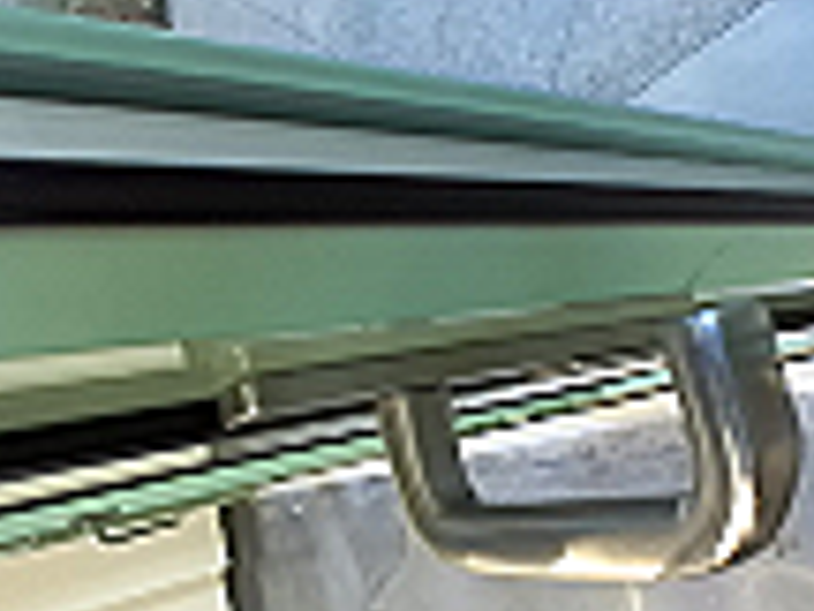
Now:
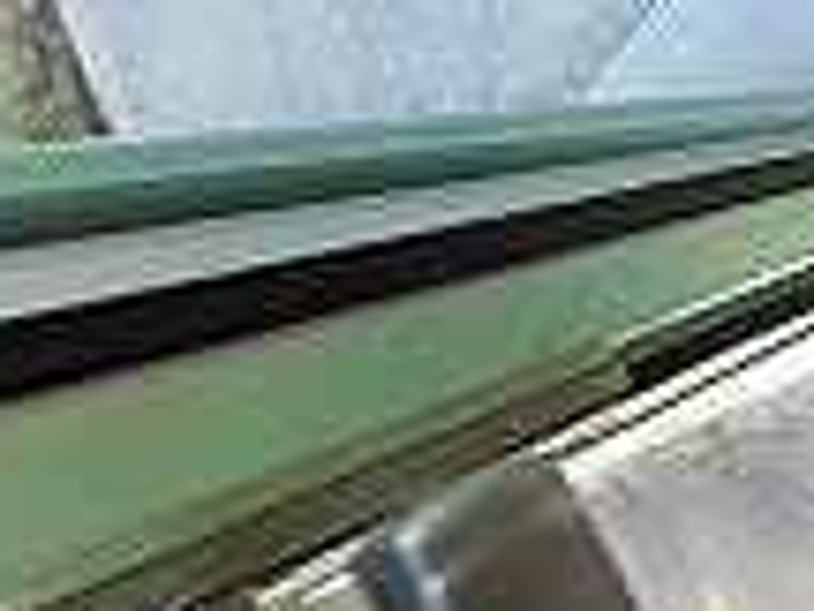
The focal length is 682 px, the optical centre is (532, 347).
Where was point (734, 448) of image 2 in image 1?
hidden
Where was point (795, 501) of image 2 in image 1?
hidden
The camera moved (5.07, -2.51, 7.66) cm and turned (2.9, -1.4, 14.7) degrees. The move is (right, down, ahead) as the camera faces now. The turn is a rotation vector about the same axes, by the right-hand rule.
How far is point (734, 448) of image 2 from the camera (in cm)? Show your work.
Same point in image 1: hidden, so can't triangulate
Depth ≈ 142.2 cm
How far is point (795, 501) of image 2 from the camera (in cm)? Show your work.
Same point in image 1: hidden, so can't triangulate
Depth ≈ 133.9 cm
